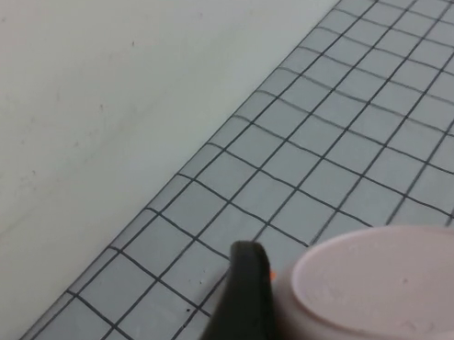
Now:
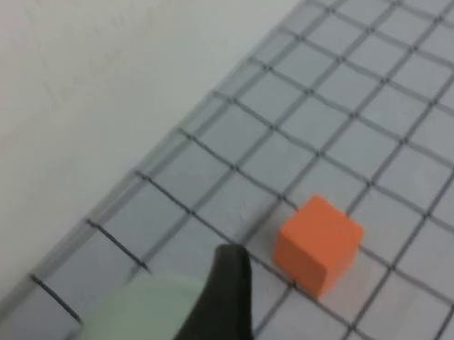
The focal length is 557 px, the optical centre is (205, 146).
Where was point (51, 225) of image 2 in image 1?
[34, 296]
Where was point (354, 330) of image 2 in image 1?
out of view
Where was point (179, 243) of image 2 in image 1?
[146, 308]
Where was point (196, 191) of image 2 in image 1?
[161, 260]
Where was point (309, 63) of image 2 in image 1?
[260, 141]
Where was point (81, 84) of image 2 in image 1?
[59, 176]
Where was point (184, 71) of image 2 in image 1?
[149, 155]
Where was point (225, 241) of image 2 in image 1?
[186, 304]
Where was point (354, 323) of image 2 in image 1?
out of view
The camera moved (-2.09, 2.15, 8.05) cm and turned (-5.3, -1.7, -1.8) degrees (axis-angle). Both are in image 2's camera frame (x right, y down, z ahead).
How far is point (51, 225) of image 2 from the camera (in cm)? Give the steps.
Same point in image 1: (34, 296)
Lens distortion: small
Without the rotation = (34, 296) rotated by (5.3, 1.7, 1.8) degrees = (51, 236)
Shift in y = 236 - 225 = 11 px
Pixels from centre = 236 - 146 = 90 px
Depth = (focal length · move down - pixels from centre · move ahead) / shift = (557 · 2.15 - 90 · 8.05) / 11 = (1197.55 - 724.5) / 11 = 473.05 / 11 = 43.0 cm
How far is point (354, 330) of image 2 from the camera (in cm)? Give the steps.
Same point in image 1: out of view, so can't triangulate
Depth by eye ≈ 39.3 cm
